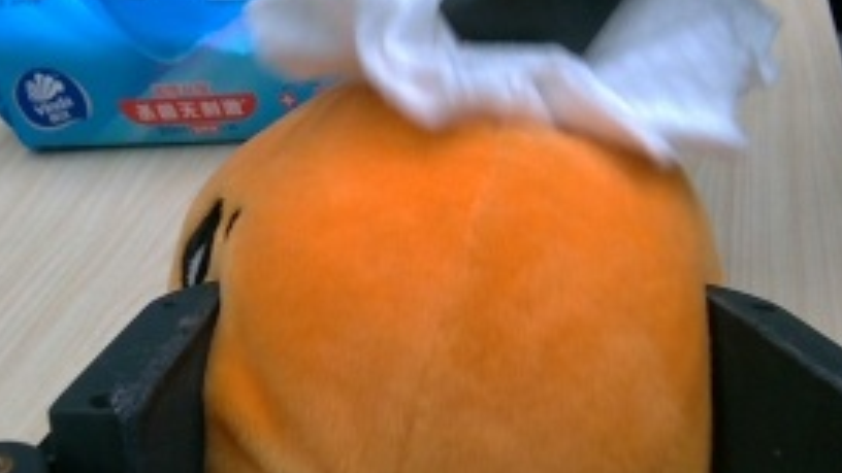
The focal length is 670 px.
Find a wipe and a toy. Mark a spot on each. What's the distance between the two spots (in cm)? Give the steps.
Wipe: at (670, 47), depth ≈ 9.9 cm
Toy: at (453, 338), depth ≈ 7.1 cm
Offset in the image plane ≈ 5.3 cm
Depth offset = 9.9 − 7.1 = 2.8 cm
Straight-line distance = √(offset in the image plane² + depth offset²) = √(5.3² + 2.8²) = 6.0 cm
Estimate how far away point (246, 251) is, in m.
0.08
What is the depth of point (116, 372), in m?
0.07
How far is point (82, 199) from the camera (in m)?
0.29
